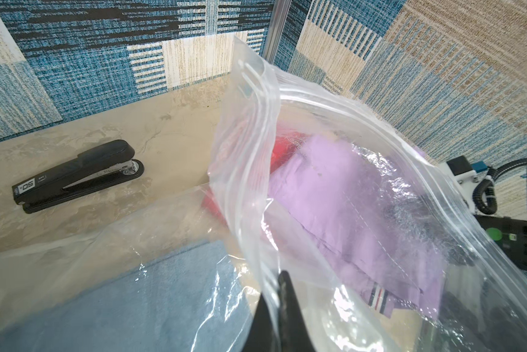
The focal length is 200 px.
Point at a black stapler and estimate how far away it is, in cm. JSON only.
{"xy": [104, 166], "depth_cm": 31.7}
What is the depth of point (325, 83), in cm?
64.3
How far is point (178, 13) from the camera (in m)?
0.429
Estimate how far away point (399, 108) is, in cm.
53.2
